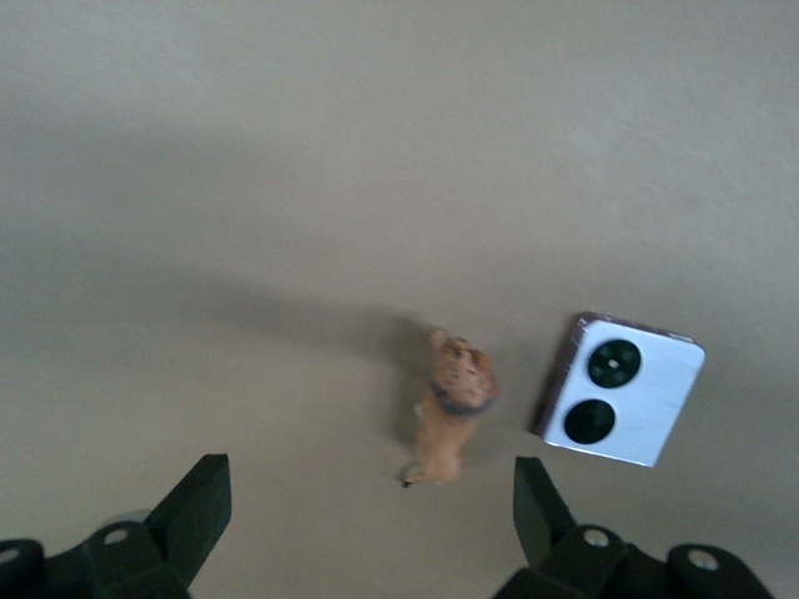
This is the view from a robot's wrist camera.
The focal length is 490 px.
Q: Suppose the image were accidentally flipped left-to-right. On which side of centre would the phone then be, left or right?
A: left
Q: If your gaze crosses the photo side to side and lands on the lion statue later than the phone, which edge is it heading toward, right or left?
A: left
